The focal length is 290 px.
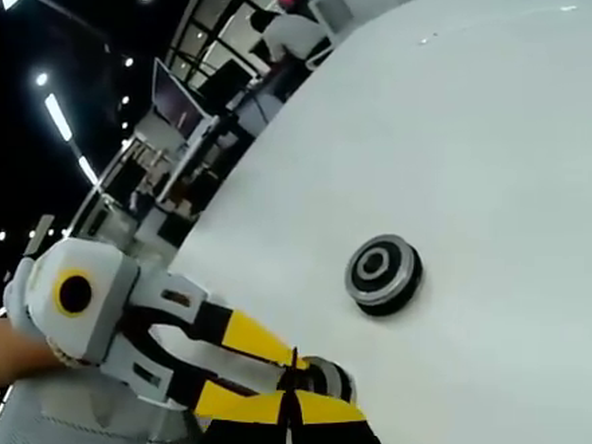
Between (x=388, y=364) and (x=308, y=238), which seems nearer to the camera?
(x=388, y=364)

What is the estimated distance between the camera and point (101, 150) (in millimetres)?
4173

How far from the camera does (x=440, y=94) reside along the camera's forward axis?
23.6 cm

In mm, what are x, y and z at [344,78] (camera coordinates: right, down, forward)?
(96, -287, 507)

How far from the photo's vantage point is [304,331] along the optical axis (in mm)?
177

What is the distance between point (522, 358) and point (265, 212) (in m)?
0.31

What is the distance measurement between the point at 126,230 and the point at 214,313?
17.141 feet

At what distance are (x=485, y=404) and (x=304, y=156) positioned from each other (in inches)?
13.66

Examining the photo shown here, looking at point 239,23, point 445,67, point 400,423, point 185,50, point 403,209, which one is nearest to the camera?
point 400,423

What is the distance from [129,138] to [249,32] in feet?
9.57

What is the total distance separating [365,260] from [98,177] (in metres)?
5.76

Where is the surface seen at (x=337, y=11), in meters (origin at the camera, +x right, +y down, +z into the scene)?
(0.282, -1.424, 1.502)

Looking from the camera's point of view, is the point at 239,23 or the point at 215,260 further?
the point at 239,23

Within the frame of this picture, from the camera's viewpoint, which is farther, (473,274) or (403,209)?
(403,209)

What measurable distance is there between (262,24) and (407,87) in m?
2.02

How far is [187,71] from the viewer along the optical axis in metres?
4.22

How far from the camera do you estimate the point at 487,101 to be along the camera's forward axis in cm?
18.0

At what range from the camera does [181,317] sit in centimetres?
14.6

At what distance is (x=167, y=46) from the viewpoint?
11.696 feet

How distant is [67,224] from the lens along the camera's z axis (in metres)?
4.16

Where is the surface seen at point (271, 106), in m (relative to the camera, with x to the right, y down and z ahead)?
(-0.180, -0.891, 2.049)

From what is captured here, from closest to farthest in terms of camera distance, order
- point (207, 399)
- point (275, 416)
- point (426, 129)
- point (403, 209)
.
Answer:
point (275, 416) → point (207, 399) → point (403, 209) → point (426, 129)

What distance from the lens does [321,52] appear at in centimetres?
167.4
